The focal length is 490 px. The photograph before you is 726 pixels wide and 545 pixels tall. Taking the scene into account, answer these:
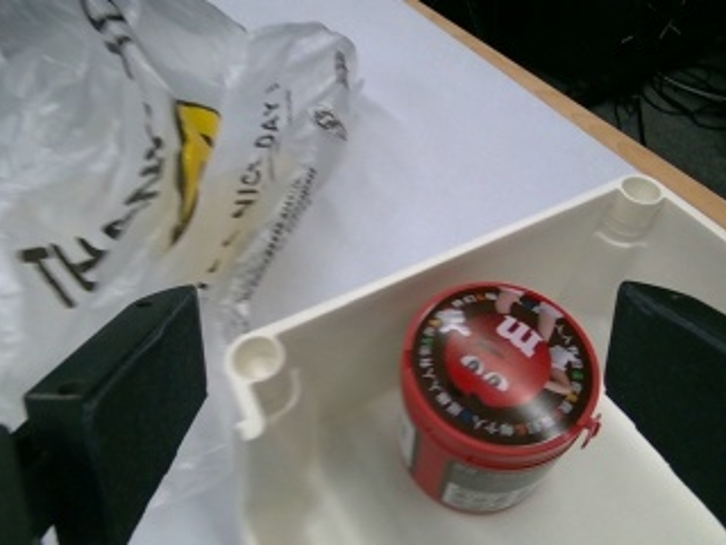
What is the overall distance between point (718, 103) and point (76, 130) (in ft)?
6.138

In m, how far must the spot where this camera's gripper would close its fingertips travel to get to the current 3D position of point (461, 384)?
0.058

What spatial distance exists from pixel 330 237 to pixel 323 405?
11.9cm

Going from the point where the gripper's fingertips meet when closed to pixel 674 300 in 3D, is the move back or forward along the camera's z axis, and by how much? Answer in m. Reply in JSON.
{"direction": "back", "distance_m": 0.026}

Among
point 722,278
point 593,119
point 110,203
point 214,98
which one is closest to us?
point 722,278

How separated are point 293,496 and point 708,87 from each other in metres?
1.979

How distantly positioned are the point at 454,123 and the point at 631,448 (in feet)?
0.827

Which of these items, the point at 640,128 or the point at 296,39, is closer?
the point at 296,39

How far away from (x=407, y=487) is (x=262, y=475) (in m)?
0.077

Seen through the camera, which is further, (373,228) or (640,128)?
(640,128)

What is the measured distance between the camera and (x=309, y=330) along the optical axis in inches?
6.77

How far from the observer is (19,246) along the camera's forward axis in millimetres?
187

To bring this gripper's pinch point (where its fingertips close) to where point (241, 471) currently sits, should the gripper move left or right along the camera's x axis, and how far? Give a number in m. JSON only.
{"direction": "left", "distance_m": 0.048}

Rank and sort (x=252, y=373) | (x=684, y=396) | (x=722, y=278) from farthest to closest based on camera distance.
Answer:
(x=722, y=278) > (x=252, y=373) > (x=684, y=396)

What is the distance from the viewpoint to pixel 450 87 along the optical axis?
409 millimetres

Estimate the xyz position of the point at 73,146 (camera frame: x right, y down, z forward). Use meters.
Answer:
(-0.140, -0.061, 0.237)

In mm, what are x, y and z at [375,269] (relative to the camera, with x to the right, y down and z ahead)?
(7, -2, 289)

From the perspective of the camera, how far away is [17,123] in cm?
26.5

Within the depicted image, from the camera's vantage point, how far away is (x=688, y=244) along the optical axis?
0.660ft

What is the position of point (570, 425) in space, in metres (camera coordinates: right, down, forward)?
(0.063, 0.046, 0.149)

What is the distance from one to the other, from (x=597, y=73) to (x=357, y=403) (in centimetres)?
159.9

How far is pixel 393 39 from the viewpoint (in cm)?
46.1

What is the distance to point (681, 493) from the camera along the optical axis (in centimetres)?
21.1

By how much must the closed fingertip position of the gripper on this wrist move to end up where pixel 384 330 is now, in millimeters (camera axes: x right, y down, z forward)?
(0, 16, 84)

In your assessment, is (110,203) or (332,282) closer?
(110,203)

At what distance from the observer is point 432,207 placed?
32.1 centimetres

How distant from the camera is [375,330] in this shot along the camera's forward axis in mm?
193
